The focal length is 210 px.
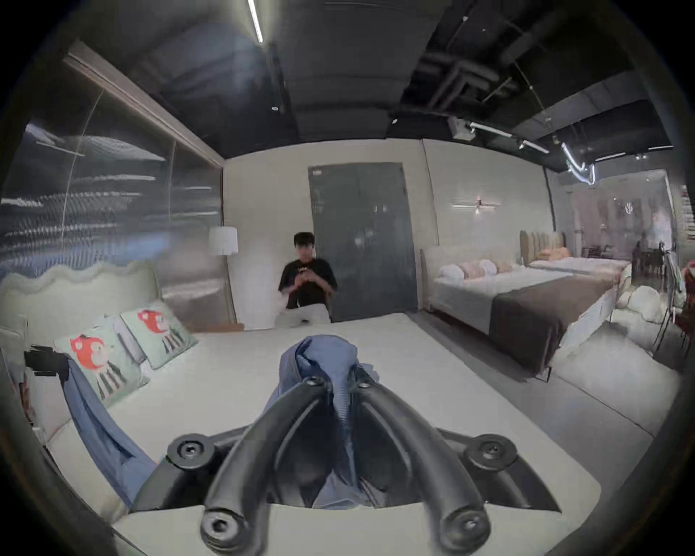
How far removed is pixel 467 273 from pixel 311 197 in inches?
95.16

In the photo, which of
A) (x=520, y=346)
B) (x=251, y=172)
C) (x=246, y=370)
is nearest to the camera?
(x=246, y=370)

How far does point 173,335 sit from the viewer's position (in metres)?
0.943

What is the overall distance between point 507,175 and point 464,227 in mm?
1731

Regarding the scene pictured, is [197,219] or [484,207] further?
[484,207]

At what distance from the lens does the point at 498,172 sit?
2.929m

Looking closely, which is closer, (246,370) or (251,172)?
(246,370)

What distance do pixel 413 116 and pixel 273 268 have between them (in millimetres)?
3526

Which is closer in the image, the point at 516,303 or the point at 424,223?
the point at 516,303

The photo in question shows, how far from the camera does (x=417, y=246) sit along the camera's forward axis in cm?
301.0

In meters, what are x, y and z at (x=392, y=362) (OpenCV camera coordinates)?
(0.187, 0.344, 0.791)

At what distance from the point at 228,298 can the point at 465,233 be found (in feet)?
12.652

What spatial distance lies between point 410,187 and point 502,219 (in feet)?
6.374

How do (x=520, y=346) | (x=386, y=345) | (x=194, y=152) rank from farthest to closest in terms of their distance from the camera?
(x=194, y=152)
(x=520, y=346)
(x=386, y=345)

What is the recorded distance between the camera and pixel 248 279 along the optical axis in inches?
111.17

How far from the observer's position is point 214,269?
239.6cm

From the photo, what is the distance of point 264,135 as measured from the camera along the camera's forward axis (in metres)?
2.632

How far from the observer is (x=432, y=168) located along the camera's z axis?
9.411 feet

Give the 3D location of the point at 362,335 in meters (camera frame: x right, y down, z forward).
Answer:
(0.083, 0.314, 1.116)

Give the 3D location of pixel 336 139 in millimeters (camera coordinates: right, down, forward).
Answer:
(-165, -2160, 2713)

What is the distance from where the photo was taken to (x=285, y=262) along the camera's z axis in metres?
2.860

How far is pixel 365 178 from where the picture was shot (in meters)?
2.841

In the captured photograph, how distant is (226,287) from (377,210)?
2478 mm
